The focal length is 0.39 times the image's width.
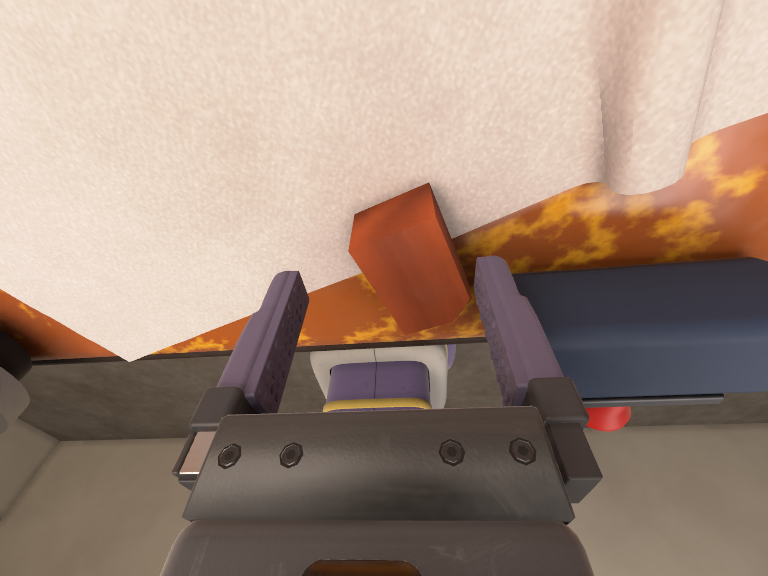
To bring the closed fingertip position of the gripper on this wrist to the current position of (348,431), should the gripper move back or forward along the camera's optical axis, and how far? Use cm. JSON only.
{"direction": "back", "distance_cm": 6.4}

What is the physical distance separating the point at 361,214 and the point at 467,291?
62 millimetres

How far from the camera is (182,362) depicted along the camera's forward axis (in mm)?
1543

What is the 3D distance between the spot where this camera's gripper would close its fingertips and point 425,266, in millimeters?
18

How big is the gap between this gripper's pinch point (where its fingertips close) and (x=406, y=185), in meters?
0.046

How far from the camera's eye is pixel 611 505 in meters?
1.604

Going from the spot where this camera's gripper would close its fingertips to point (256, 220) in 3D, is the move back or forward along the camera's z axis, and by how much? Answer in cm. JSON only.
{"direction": "forward", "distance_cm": 2.8}

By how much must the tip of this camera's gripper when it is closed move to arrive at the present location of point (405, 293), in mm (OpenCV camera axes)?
(8, 6, 18)

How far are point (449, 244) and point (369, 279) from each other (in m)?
0.038

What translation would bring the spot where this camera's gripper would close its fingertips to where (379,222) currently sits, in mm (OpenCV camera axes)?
(-3, -25, 7)

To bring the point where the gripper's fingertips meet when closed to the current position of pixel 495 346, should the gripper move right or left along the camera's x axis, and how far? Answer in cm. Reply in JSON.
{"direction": "right", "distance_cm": 3.3}

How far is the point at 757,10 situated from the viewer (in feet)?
0.336

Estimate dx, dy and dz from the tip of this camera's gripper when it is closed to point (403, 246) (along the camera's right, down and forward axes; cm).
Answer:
(0.6, -1.3, 0.0)

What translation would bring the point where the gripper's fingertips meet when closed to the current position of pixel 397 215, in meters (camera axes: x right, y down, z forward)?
(0.004, -0.027, 0.004)

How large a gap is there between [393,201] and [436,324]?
2.53 inches

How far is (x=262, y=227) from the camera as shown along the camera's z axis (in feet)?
0.529

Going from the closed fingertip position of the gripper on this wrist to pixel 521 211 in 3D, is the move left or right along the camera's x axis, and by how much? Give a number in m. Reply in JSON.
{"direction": "right", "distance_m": 0.064}

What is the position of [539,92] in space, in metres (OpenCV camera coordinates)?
(0.058, -0.073, 0.119)

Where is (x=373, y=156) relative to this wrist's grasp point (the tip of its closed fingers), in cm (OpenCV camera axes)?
(-0.6, -5.2, 0.6)

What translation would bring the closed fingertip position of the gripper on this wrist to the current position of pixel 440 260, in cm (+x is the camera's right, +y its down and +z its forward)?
(2.2, -0.8, 0.4)
